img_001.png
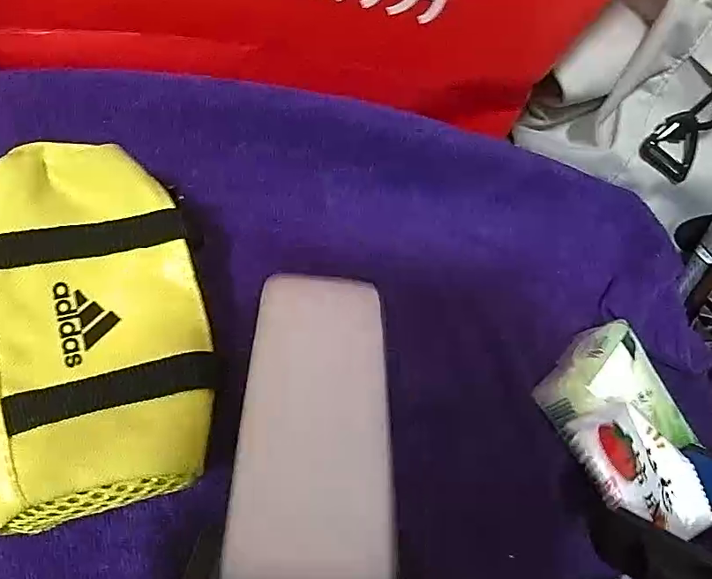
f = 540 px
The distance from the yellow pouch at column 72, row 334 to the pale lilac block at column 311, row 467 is 3 inches.
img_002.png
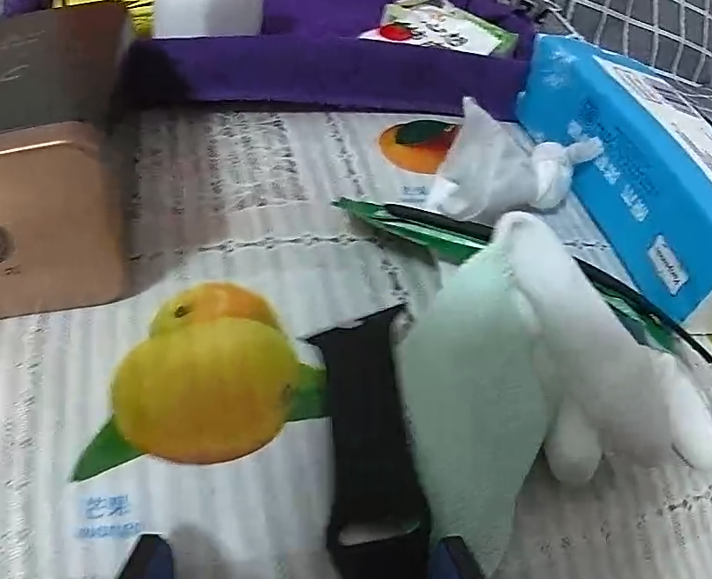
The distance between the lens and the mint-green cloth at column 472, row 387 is 5 inches.
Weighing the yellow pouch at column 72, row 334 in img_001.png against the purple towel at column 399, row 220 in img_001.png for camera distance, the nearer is the yellow pouch.
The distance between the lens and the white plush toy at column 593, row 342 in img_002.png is 5 inches.
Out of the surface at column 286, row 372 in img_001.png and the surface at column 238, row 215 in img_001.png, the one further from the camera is the surface at column 238, row 215 in img_001.png.
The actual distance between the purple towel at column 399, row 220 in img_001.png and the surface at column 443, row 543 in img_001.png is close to 5 inches.
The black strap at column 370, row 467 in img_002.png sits 5 inches from the camera.
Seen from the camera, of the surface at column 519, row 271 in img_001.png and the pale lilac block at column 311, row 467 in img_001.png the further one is the surface at column 519, row 271 in img_001.png.
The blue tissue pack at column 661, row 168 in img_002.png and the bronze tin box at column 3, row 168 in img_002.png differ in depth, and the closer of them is the bronze tin box.
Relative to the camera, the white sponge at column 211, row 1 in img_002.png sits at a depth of 9 inches.
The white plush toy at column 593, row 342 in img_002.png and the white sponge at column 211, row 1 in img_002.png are 9 inches apart.
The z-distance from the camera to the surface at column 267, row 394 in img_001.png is 4 inches.
